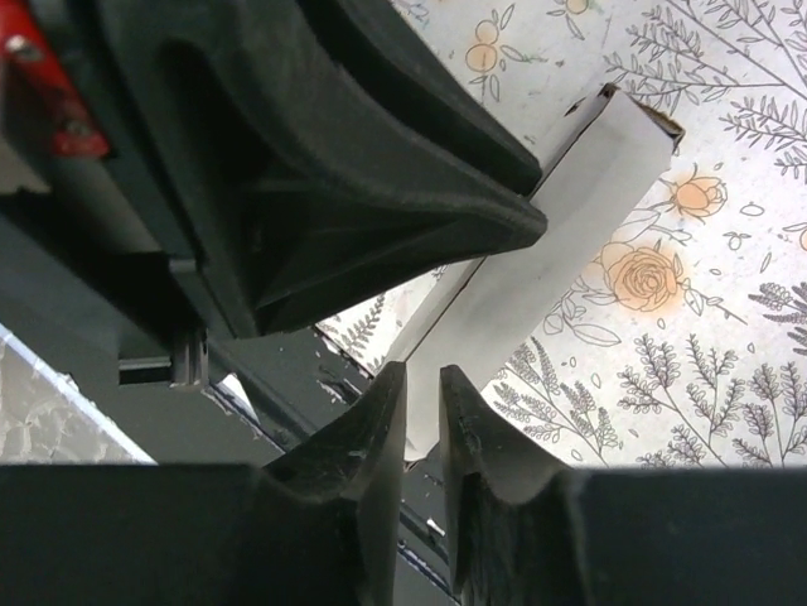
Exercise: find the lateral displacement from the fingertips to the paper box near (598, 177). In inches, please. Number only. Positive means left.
-1.9
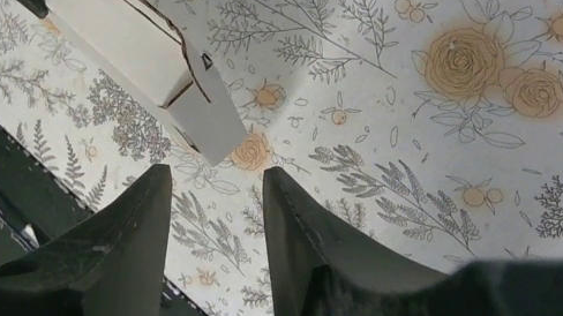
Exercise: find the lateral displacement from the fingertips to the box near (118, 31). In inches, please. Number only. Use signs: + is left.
1.6
